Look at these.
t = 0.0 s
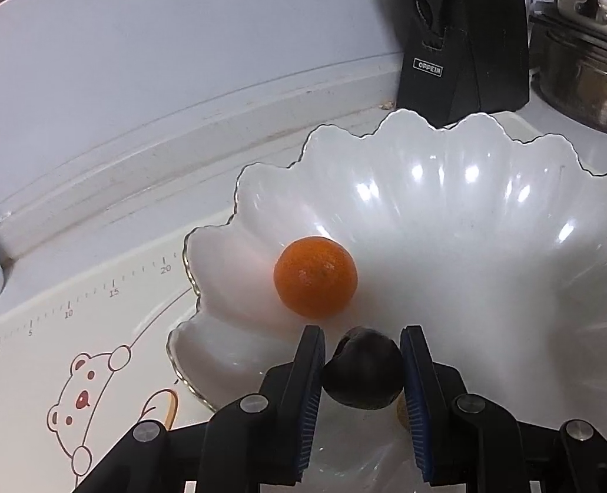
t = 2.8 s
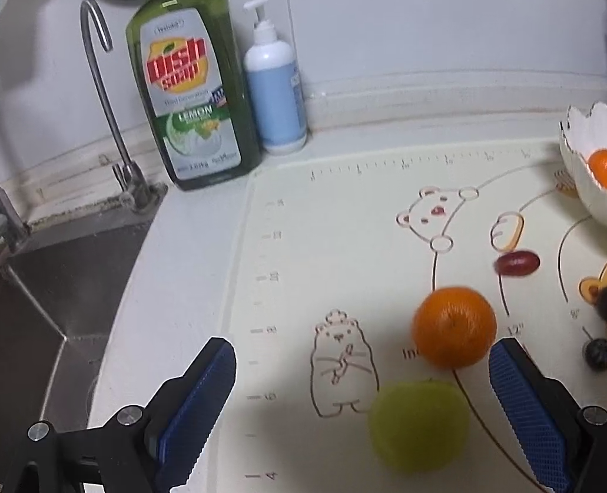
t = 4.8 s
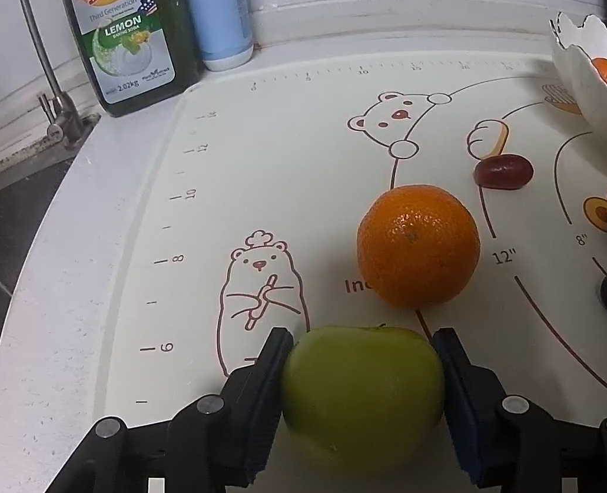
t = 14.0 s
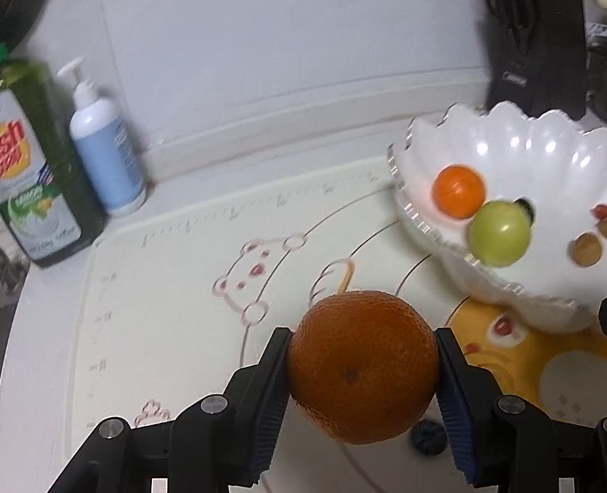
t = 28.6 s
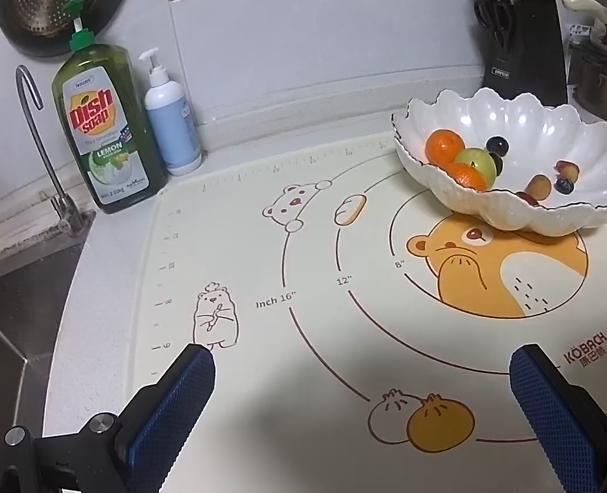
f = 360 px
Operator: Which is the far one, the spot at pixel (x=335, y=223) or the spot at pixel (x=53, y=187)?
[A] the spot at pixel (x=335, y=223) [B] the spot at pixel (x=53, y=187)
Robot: [B] the spot at pixel (x=53, y=187)
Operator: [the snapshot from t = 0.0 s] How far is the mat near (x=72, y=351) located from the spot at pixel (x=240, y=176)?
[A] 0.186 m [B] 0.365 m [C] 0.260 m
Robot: [A] 0.186 m
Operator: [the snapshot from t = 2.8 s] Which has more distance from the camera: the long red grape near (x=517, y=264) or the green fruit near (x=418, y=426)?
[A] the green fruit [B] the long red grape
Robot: [B] the long red grape
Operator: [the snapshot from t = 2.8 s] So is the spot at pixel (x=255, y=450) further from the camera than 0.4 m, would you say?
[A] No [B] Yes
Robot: [A] No
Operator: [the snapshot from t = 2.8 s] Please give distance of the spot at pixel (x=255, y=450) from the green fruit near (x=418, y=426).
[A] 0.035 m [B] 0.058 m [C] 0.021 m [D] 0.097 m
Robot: [D] 0.097 m
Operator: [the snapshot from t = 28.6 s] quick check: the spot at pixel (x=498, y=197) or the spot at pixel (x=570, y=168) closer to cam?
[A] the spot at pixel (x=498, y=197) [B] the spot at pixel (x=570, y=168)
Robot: [A] the spot at pixel (x=498, y=197)
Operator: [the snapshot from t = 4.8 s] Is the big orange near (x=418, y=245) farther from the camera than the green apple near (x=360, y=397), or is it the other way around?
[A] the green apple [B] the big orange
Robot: [B] the big orange
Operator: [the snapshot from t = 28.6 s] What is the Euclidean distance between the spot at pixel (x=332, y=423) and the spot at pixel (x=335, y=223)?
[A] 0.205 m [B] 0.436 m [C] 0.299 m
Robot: [A] 0.205 m
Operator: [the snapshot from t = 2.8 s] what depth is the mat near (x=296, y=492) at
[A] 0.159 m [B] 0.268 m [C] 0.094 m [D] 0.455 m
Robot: [A] 0.159 m
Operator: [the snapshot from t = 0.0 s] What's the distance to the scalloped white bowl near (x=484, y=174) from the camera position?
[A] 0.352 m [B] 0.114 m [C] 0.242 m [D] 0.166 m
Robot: [C] 0.242 m
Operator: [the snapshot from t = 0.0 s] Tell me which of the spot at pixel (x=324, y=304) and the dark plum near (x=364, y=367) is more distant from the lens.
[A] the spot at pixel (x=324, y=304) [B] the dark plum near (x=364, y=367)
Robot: [A] the spot at pixel (x=324, y=304)
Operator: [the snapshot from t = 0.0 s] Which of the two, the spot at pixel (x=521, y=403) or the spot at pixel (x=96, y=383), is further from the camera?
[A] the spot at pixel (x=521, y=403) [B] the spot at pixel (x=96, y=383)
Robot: [B] the spot at pixel (x=96, y=383)
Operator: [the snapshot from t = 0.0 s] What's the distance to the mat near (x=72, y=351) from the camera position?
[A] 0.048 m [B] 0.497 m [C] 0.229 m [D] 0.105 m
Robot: [C] 0.229 m
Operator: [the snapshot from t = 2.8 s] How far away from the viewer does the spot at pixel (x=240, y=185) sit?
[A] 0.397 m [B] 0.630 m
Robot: [A] 0.397 m
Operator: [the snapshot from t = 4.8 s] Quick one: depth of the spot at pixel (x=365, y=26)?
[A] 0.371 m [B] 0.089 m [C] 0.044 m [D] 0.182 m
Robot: [A] 0.371 m
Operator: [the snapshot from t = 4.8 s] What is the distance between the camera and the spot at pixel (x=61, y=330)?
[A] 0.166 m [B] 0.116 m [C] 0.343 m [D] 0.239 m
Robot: [A] 0.166 m
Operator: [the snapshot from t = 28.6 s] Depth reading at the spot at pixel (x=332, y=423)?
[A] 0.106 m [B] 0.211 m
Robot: [B] 0.211 m
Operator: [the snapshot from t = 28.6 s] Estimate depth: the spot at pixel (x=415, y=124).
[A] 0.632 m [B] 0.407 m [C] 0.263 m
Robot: [B] 0.407 m
